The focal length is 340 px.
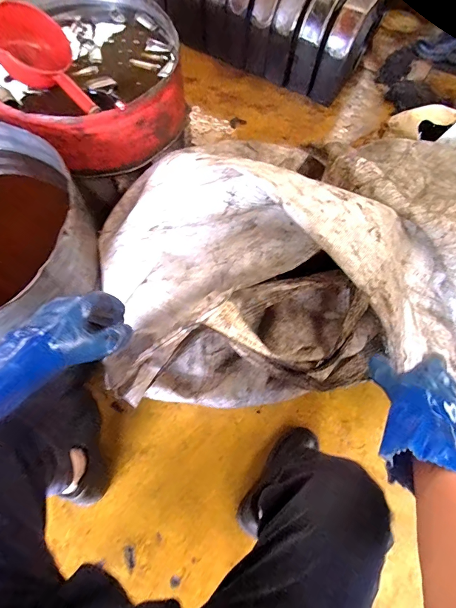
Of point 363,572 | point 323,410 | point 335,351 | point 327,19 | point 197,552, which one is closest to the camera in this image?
point 363,572

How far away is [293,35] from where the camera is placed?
1095mm

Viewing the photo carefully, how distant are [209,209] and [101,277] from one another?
11.55 inches

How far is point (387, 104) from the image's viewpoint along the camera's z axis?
49.60 inches

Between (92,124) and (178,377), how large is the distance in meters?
0.581

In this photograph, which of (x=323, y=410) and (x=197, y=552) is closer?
(x=197, y=552)

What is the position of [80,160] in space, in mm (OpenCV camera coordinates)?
(-362, -353, 825)

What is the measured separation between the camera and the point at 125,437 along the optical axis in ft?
2.625

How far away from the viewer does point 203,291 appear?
720 millimetres

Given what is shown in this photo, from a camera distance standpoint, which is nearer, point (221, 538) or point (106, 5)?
point (221, 538)

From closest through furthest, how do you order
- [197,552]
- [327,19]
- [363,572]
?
[363,572] < [197,552] < [327,19]

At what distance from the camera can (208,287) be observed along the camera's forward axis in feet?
2.362

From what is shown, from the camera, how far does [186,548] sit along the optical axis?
0.722 metres

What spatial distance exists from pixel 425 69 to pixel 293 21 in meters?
0.590

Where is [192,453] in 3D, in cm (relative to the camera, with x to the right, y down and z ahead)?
(-8.5, 35.4, 80.2)

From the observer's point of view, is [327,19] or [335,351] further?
[327,19]

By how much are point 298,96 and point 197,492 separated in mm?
1326

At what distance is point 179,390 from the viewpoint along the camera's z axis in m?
0.695

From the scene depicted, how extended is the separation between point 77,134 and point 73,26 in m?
0.344

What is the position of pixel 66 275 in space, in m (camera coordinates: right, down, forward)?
(-0.299, -0.053, 0.622)

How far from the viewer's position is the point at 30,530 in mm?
416

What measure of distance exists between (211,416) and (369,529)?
1.633 ft

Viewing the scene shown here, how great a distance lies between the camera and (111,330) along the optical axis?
416 millimetres
